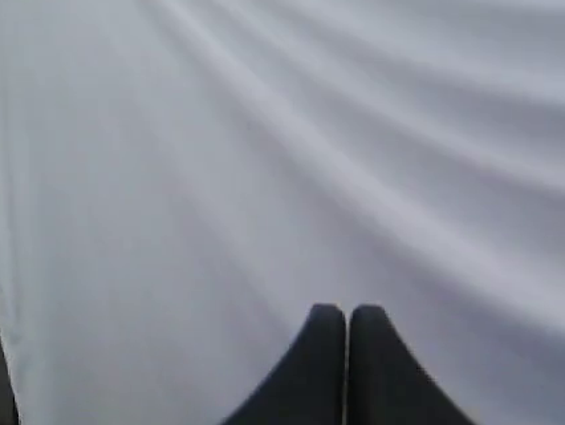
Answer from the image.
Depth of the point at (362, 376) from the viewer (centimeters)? 9.2
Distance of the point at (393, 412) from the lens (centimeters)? 8.0
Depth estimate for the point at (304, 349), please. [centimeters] 9.9
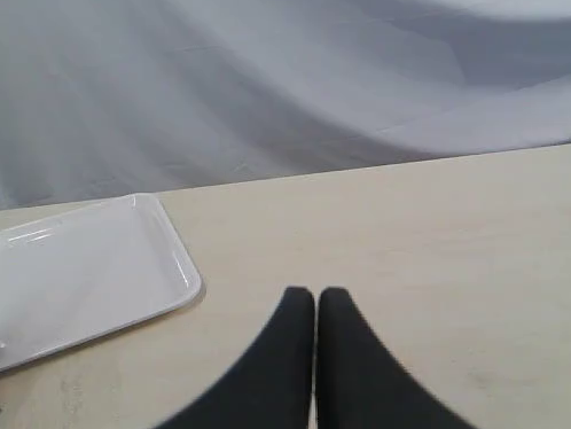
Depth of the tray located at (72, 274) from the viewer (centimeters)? 57.0
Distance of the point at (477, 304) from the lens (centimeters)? 45.2
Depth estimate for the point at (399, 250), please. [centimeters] 53.6
